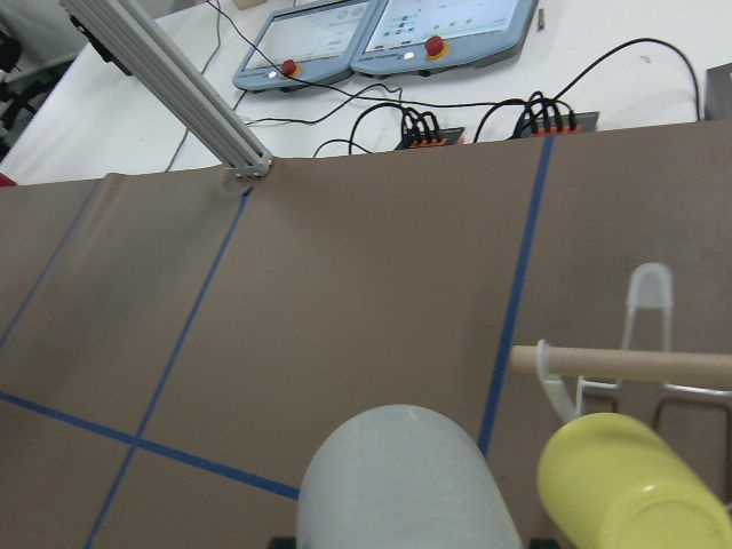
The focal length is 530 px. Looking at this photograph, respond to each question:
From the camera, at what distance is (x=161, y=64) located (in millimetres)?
595

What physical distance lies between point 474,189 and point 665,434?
0.963 feet

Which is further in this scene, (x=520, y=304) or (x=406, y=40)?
(x=406, y=40)

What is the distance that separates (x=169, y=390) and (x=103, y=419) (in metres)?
0.103

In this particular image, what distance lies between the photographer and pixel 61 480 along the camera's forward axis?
62.5 centimetres

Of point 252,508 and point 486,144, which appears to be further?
point 486,144

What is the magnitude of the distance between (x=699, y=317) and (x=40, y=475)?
73.1cm

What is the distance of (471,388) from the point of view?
0.456 metres

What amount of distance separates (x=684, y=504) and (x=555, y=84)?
622 millimetres

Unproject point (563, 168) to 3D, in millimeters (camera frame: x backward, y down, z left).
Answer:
(-524, -103, -194)

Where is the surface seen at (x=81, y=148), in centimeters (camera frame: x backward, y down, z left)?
(-132.5, -31.3, 71.7)

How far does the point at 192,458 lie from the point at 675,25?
78.0cm

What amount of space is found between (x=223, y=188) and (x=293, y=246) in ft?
0.646

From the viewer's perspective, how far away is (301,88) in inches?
39.43

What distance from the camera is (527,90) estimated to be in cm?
73.4

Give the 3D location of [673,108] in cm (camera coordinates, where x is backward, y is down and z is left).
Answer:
(-61.8, -19.3, -35.8)

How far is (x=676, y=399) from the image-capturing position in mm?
380

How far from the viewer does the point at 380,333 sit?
52.6 centimetres

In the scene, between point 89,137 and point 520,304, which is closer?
point 520,304

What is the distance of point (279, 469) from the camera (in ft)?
1.645

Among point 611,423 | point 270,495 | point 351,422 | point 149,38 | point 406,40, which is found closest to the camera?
point 351,422

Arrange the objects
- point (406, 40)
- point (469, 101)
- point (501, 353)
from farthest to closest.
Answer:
point (406, 40), point (469, 101), point (501, 353)

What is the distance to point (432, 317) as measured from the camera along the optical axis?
0.509 m
